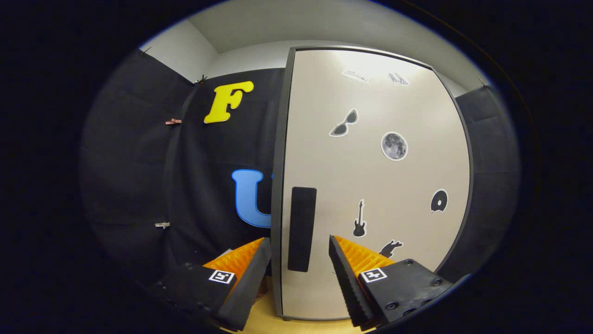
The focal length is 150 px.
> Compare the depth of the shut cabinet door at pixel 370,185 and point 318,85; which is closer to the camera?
the shut cabinet door at pixel 370,185
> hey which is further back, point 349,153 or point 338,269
point 349,153
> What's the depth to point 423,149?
16.8 centimeters
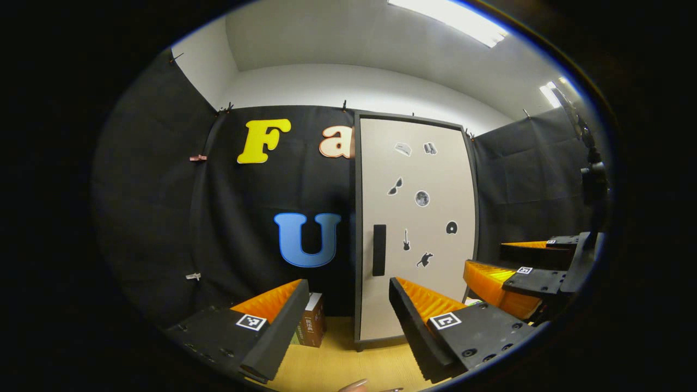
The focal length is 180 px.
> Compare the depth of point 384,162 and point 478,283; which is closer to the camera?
point 478,283
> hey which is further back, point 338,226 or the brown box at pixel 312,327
point 338,226
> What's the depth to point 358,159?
44.5 centimeters
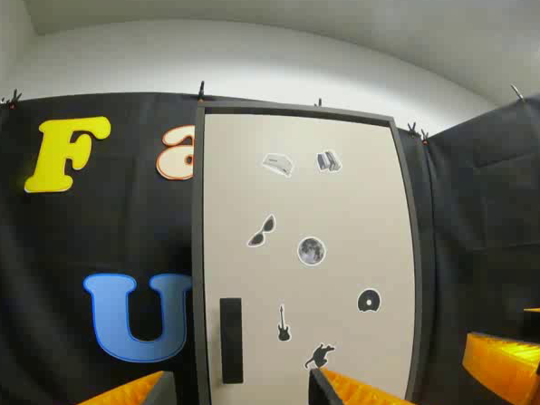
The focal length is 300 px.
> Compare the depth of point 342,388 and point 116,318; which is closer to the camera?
point 342,388
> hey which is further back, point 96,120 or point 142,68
point 142,68
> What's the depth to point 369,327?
40.4 centimeters
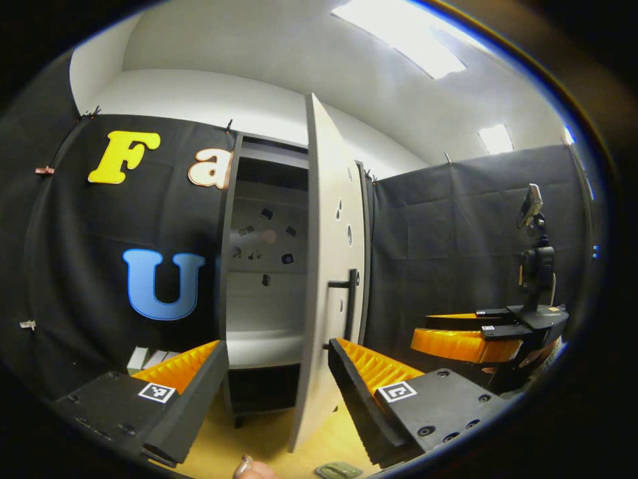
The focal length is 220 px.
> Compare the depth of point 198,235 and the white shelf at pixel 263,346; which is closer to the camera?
the white shelf at pixel 263,346
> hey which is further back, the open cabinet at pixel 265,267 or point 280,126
point 280,126
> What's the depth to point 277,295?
73.2 centimeters
